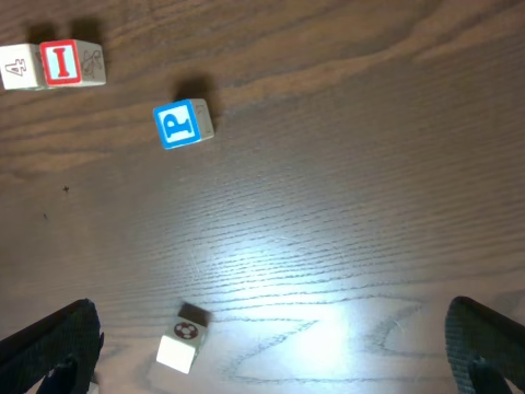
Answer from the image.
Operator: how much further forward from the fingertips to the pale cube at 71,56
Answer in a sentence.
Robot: The approach depth from the fingertips to the pale cube at 71,56 is about 195 millimeters.
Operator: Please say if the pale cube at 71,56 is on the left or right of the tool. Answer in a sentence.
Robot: From the hand's current position, the pale cube at 71,56 is to the left.
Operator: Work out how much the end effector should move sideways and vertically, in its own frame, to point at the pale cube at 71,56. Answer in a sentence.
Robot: The alignment correction needed for the pale cube at 71,56 in the gripper's own frame is 140 millimeters to the left and 57 millimeters up.
